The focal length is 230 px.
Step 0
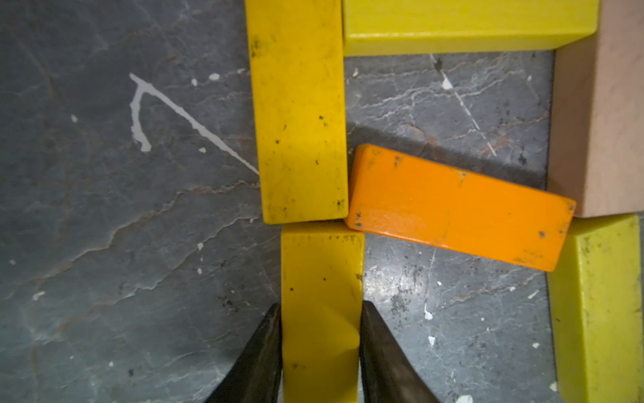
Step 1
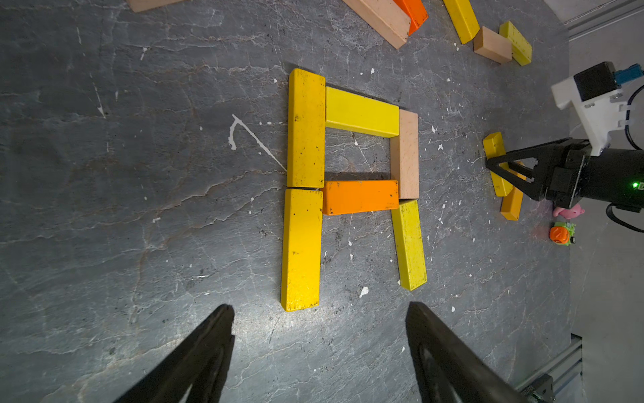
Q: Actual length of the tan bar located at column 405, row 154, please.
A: Approx. 8.8 cm
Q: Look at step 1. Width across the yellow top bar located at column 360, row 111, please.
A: Approx. 3.2 cm
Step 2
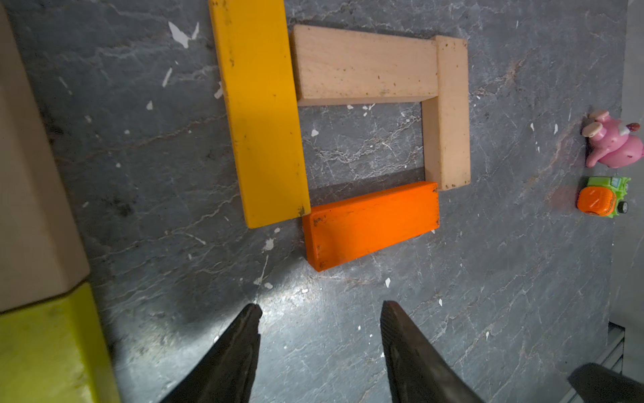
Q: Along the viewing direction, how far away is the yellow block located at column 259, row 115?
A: Approx. 9.4 cm
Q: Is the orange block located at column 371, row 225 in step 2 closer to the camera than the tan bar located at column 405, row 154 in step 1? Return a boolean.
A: True
